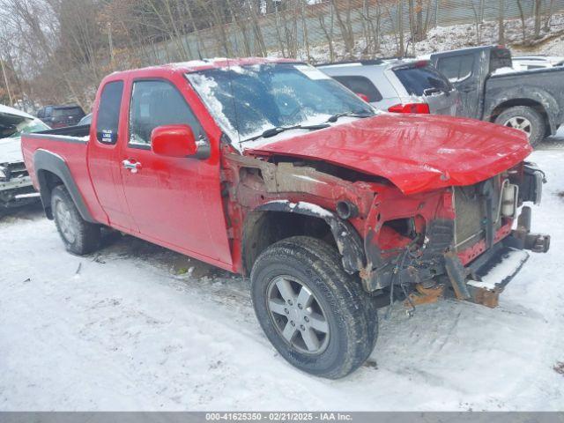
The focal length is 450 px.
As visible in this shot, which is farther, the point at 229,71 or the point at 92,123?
the point at 92,123

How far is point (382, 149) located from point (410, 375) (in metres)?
1.43

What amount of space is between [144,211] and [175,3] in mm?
17844

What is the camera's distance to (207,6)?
57.2 ft

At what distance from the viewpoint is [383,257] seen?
2.59 meters

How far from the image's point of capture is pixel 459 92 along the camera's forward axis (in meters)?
8.30

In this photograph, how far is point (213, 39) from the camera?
64.2ft

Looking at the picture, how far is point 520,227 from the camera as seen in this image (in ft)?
11.1

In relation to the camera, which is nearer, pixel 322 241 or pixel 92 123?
pixel 322 241

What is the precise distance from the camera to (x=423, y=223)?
2.69 m

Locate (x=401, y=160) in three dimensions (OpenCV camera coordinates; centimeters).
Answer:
(66, -28, 250)

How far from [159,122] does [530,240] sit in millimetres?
3016

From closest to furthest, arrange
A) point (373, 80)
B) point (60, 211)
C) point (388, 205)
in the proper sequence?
point (388, 205) < point (60, 211) < point (373, 80)

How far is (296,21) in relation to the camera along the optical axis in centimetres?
1866

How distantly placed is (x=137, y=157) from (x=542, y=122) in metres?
6.84

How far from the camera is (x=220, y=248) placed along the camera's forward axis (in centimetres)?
343

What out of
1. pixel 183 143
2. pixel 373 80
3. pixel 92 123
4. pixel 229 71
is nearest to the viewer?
pixel 183 143

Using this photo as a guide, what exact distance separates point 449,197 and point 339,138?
805 millimetres

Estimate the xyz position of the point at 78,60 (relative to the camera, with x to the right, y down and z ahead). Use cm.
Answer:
(-1189, -885, 2655)

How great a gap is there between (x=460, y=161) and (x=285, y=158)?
1.08 meters

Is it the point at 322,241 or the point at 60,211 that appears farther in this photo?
the point at 60,211

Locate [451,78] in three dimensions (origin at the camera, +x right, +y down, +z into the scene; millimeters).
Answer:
(3147, -2460, 8414)

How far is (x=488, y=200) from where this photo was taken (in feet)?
9.69
